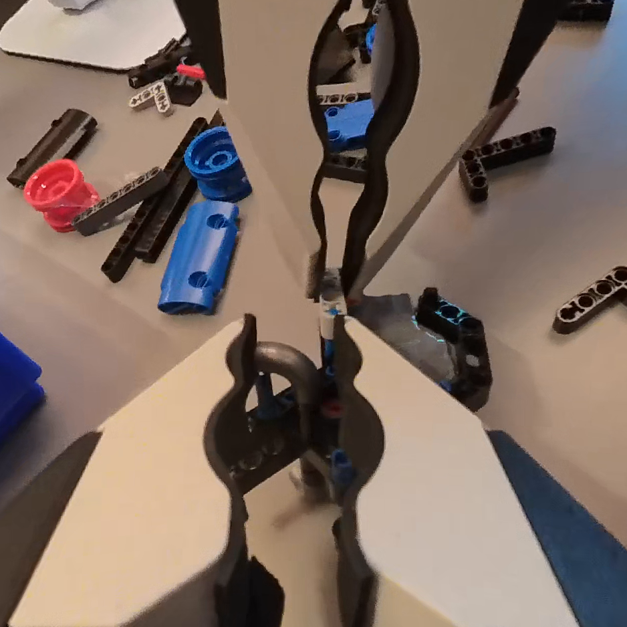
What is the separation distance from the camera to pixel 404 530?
0.238 feet

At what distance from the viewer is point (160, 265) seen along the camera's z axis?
10.08 inches

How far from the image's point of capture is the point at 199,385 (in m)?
0.104

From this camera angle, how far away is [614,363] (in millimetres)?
182

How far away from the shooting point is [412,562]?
0.068 m

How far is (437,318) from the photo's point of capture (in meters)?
0.167

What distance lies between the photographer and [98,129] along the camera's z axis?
0.328 m

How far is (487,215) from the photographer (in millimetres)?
229

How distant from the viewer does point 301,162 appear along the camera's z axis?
0.438 feet
